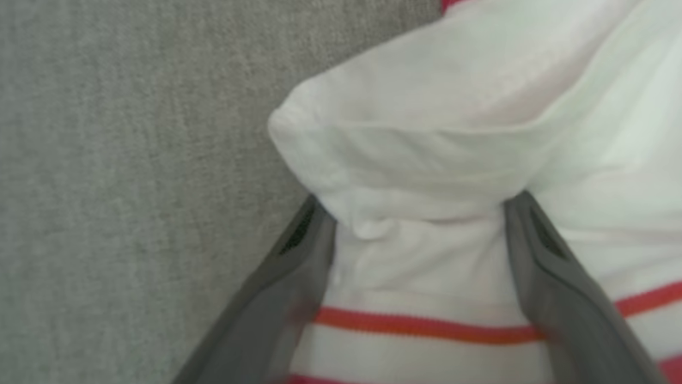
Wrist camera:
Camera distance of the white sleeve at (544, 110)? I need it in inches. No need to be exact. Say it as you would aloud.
Three inches

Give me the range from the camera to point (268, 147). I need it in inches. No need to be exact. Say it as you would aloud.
Four inches

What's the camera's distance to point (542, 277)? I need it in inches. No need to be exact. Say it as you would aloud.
Three inches

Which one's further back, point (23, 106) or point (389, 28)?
Point (23, 106)

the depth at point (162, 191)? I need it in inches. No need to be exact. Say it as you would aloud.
Four inches

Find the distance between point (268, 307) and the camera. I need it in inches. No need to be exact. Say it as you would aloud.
Three inches

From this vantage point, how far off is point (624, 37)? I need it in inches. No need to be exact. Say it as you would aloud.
Three inches

